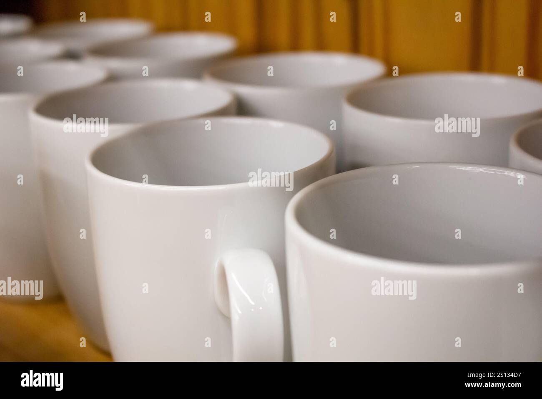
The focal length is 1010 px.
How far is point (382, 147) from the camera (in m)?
0.40
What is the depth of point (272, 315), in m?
0.32
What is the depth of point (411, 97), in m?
0.46
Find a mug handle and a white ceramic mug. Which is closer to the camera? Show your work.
Mug handle: pixel (250, 304), depth: about 31.5 cm
White ceramic mug: pixel (71, 167), depth: about 40.6 cm
Depths: 31.5 < 40.6
Closer to the camera: mug handle
